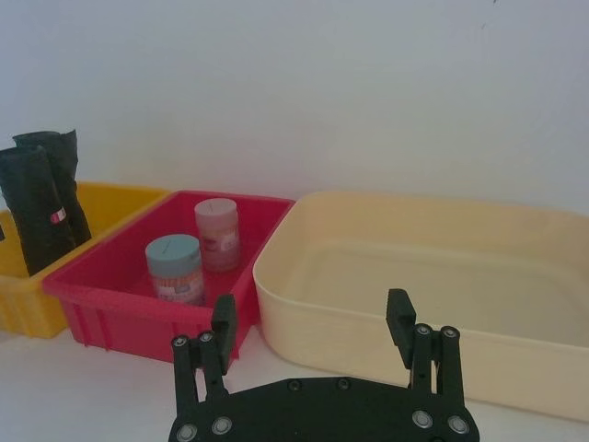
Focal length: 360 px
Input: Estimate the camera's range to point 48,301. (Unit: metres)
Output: Maybe 0.333 m.
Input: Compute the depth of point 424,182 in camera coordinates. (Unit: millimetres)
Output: Approximately 447 mm.
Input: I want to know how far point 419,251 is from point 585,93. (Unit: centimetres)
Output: My estimate is 22.9 cm.
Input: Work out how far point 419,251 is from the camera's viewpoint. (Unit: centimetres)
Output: 44.2 cm from the camera.
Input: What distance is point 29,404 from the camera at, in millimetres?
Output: I'd say 288 mm.
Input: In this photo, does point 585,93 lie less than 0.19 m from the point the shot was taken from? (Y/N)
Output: N
